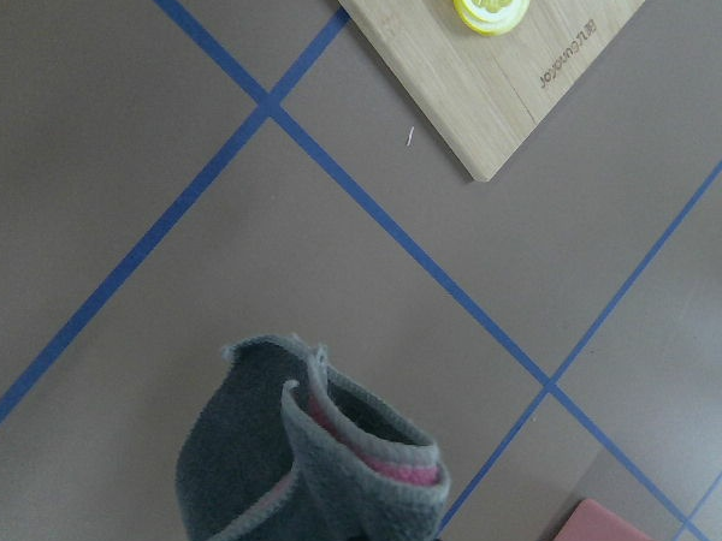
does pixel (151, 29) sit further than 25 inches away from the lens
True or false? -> False
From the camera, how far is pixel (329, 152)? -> The depth is 39.8 centimetres.
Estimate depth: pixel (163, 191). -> Estimated at 35.6 centimetres.
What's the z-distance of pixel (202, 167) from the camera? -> About 36.3 centimetres.
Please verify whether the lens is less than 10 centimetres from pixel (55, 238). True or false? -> False
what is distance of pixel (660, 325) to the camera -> I'd say 61.8 centimetres.
